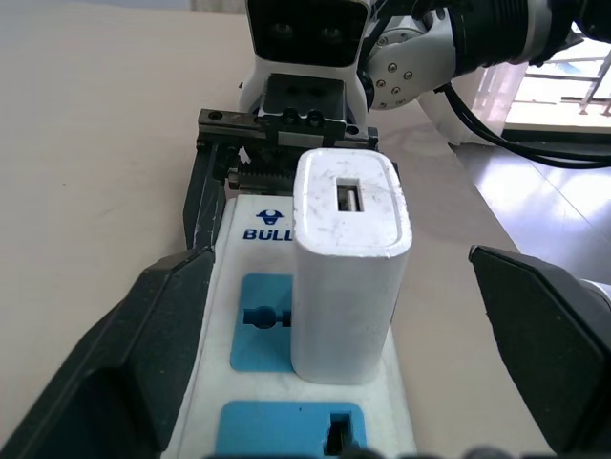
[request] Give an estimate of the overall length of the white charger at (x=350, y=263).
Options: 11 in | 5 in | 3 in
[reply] 3 in
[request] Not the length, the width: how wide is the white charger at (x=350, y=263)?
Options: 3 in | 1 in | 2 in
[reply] 1 in
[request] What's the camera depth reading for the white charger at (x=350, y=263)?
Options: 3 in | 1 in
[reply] 3 in
